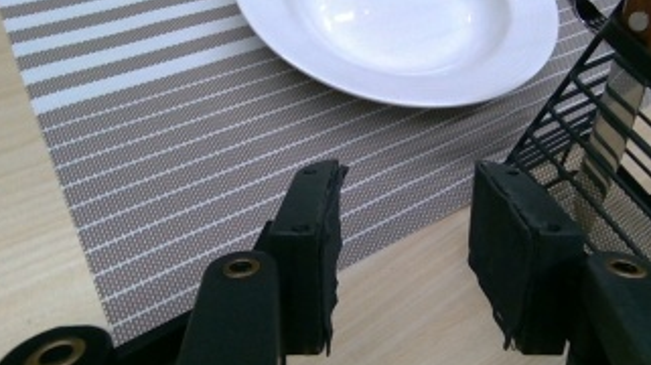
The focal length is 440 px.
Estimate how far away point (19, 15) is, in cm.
26.6
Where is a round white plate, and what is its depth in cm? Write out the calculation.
Location: (410, 17)
Edge pixels: (248, 20), (556, 20)
Span in the image = 556 − 248 = 308 px
True span ≈ 19.2 cm
Distance from the camera = focal length × true span ÷ span in the image = 440 × 19.2 ÷ 308 = 27.4 cm
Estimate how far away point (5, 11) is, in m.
0.266
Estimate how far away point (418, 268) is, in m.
0.223
